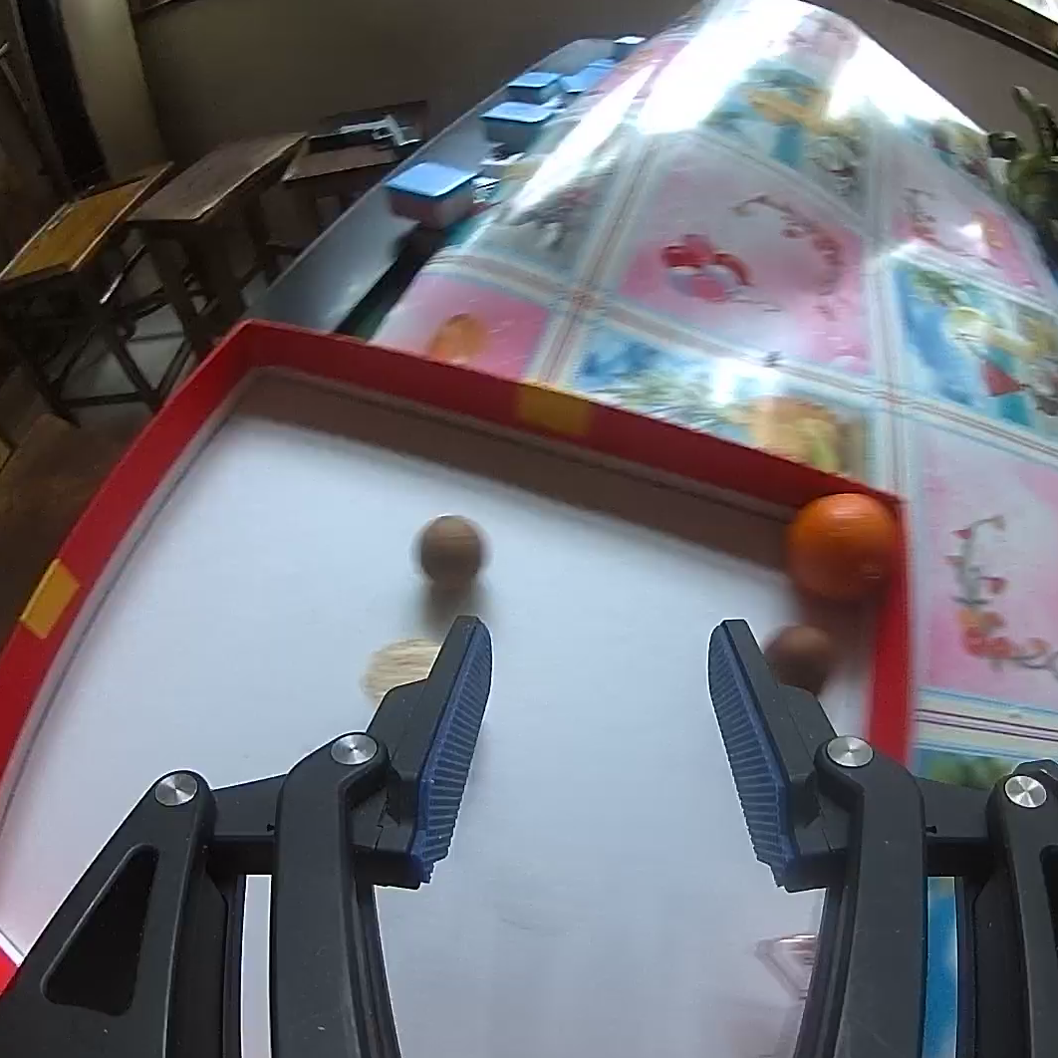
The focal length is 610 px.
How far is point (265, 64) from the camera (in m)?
1.108
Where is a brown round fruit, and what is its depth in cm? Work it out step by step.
Location: (452, 544)
Edges: (450, 516), (450, 588)
Size in the image = 588 - 516 = 72 px
True size ~ 2.1 cm
Depth = focal length * true size / size in the image = 610 * 2.1 / 72 = 17.8 cm
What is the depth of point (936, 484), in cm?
23.1
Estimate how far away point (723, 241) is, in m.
0.293
